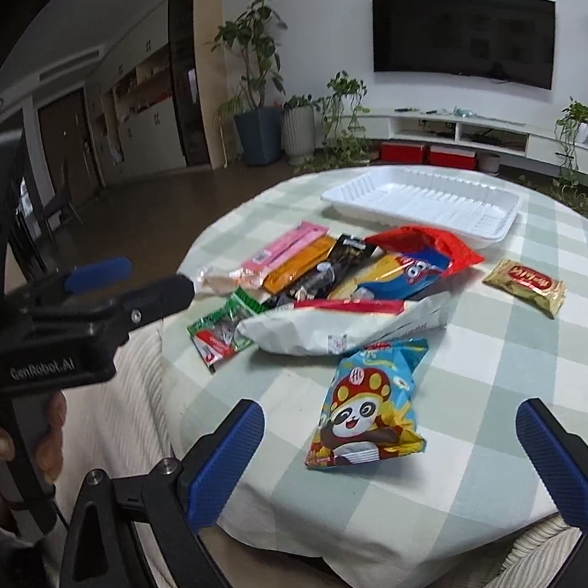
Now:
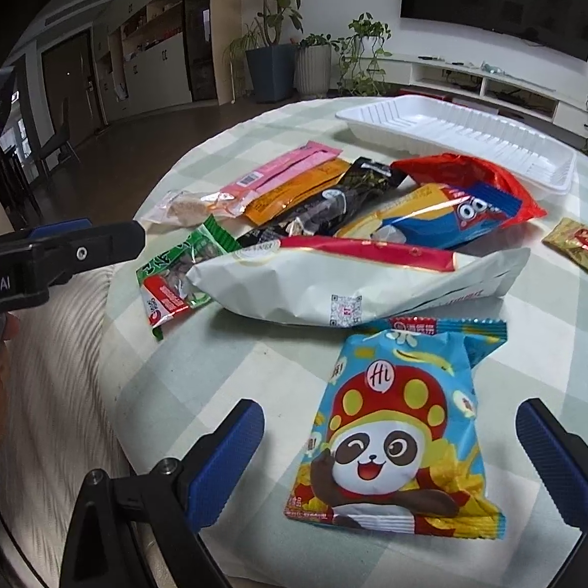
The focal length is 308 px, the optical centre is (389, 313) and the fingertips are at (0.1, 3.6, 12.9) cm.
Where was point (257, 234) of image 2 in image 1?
[275, 300]
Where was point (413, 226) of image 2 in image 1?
[378, 287]
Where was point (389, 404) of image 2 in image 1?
[362, 389]
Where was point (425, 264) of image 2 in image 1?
[385, 310]
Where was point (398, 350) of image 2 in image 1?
[366, 360]
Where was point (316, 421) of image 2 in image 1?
[322, 409]
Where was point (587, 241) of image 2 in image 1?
[517, 275]
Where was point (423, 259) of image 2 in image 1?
[384, 307]
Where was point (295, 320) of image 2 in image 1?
[307, 352]
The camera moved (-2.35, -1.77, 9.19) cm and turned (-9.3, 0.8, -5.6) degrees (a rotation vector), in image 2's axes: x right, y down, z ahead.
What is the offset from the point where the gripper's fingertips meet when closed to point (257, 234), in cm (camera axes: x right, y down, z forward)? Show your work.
Same point in image 1: (275, 300)
Lens distortion: too large to triangulate
Depth ≈ 18.4 cm
Right of the camera ≈ -8.6 cm
Down from the camera ≈ -5.2 cm
From the fingertips = (right, down, depth) - fingertips = (-8.6, -5.2, 18.4) - (0.1, 3.6, 12.9) = (-8.7, -8.8, 5.5) cm
If I closed now, would that point be between the fingertips? no
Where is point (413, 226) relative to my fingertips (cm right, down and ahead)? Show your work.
Same point in image 1: (378, 287)
Lens distortion: small
Without the rotation = (378, 287) rotated by (9.3, -0.8, 5.6) degrees = (378, 234)
Disparity in x = 378 - 413 = -35 px
Pixels from centre = 378 - 389 = -11 px
Depth = (focal length × move right - pixels from centre × move ahead) / disparity = (308 × (-2.35) - (-11) × 9.19) / (-35) = (-723.8 - (-101.09)) / (-35) = -622.71 / (-35) = 17.8 cm
Right of the camera ≈ 1.4 cm
Down from the camera ≈ -5.2 cm
From the fingertips = (right, down, depth) - fingertips = (1.4, -5.2, 17.8) - (0.1, 3.6, 12.9) = (1.3, -8.8, 4.9) cm
If I closed now, would that point be between the fingertips? no
